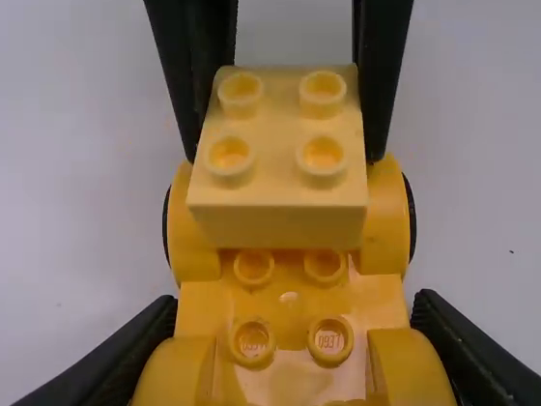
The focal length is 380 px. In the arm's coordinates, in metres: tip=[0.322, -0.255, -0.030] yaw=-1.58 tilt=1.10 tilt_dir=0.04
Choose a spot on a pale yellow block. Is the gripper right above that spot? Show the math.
Pale yellow block: pixel (279, 224)
Where the gripper would land: (296, 315)
Error right in the picture ≈ 0.001 m
Error up in the picture ≈ 0.006 m
Picture right, in the arm's axes = (cos(yaw), sin(yaw)) = (cos(-1.58), sin(-1.58)) = (-0.009, -1.000)
Picture up, in the arm's axes = (-sin(yaw), cos(yaw)) = (1.000, -0.009)
Move = error right · picture right + error up · picture up = 0.001 · (-0.009, -1.000) + 0.006 · (1.000, -0.009) = (0.006, -0.001) m
Goal = tip + move = (0.322, -0.255) + (0.006, -0.001) = (0.328, -0.256) m
Length of the move = √(0.006² + (-0.001)²) = 0.006 m
Lined up (within 0.02 m)? 0.006 < 0.02, so yes
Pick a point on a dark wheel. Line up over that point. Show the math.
Dark wheel: pixel (412, 218)
Where the gripper would land: (296, 315)
Error right in the picture ≈ 0.030 m
Error up in the picture ≈ 0.017 m
Picture right, in the arm's axes = (cos(yaw), sin(yaw)) = (cos(-1.58), sin(-1.58)) = (-0.009, -1.000)
Picture up, in the arm's axes = (-sin(yaw), cos(yaw)) = (1.000, -0.009)
Move = error right · picture right + error up · picture up = 0.030 · (-0.009, -1.000) + 0.017 · (1.000, -0.009) = (0.017, -0.030) m
Goal = tip + move = (0.322, -0.255) + (0.017, -0.030) = (0.339, -0.285) m
Length of the move = √(0.017² + (-0.030)²) = 0.034 m
Lined up already (within 0.02 m)? 0.034 ≥ 0.02, so no
